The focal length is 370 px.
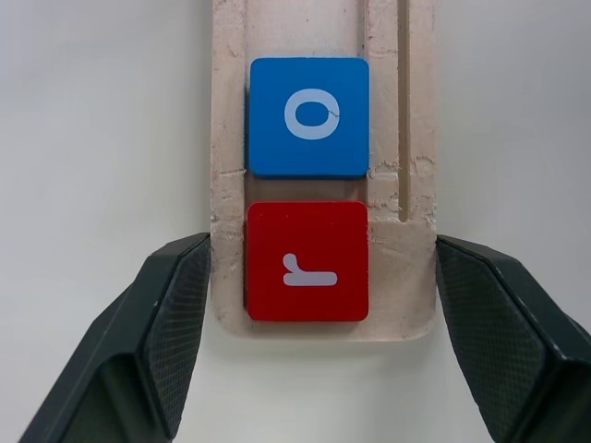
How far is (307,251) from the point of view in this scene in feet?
0.309

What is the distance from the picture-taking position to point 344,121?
0.315 feet

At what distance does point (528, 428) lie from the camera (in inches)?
2.50

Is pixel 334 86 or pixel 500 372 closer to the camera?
pixel 500 372

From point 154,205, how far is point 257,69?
0.052 metres

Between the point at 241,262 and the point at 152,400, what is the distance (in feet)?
0.143

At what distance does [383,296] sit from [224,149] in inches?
2.35

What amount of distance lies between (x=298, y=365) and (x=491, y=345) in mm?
60

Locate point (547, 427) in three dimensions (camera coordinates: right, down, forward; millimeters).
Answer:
(43, 35, 61)

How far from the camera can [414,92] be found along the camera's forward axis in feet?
0.324

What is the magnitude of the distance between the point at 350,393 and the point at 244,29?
0.112 metres

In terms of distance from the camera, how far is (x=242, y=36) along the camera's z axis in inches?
3.94

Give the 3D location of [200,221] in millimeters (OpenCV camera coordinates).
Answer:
(-29, 0, 111)

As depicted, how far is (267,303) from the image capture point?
0.309 feet

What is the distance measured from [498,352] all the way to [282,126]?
7.1 centimetres

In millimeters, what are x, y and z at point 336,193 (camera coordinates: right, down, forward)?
(11, -8, 100)

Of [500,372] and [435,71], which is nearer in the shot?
[500,372]

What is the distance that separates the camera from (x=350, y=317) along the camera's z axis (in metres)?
0.094

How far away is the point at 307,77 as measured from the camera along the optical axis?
96 millimetres

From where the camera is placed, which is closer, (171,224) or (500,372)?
(500,372)

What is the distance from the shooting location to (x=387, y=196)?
0.100 meters
